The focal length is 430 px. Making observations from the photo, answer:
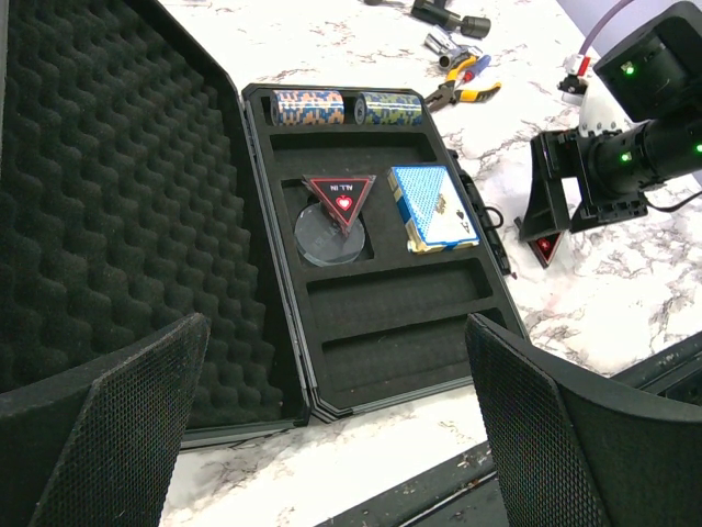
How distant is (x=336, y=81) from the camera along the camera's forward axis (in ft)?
1.797

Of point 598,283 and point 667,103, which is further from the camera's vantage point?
point 598,283

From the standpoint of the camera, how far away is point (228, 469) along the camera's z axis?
1.061 ft

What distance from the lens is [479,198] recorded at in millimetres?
498

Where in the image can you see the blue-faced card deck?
[432,209]

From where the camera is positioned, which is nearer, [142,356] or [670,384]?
[142,356]

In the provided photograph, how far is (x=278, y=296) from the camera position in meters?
0.336

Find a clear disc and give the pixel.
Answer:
(325, 240)

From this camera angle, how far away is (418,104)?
1.534 ft

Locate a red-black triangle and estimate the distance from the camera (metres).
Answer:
[342, 198], 0.393 metres

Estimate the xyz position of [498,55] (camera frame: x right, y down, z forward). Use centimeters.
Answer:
(23.2, -34.4, 68.8)

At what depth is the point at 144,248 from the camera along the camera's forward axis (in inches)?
9.89

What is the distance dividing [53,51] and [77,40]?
0.034 m

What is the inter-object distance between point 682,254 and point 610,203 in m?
0.273

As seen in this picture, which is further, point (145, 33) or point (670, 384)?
point (670, 384)

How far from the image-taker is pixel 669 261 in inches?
22.99

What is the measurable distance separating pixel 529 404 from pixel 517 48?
77.3cm

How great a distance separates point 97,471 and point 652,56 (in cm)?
41.4

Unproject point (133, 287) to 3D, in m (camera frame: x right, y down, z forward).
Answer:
(-0.121, 0.010, 0.234)

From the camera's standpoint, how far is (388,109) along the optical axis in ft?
1.489
